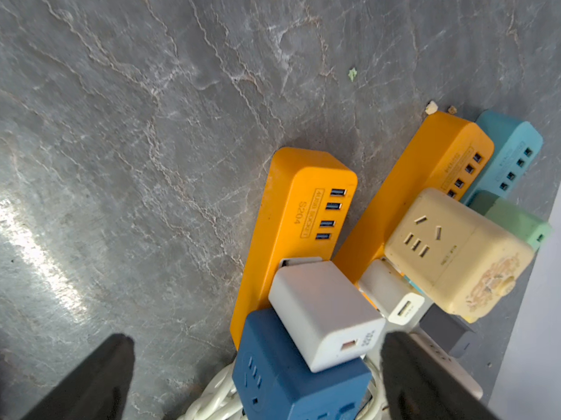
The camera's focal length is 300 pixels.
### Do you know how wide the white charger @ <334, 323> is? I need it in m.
About 0.049m.

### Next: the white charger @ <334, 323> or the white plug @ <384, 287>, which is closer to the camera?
The white charger is the nearer one.

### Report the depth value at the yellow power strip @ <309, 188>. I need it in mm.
182mm, roughly.

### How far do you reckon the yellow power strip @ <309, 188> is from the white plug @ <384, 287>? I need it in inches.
That's roughly 3.9in.

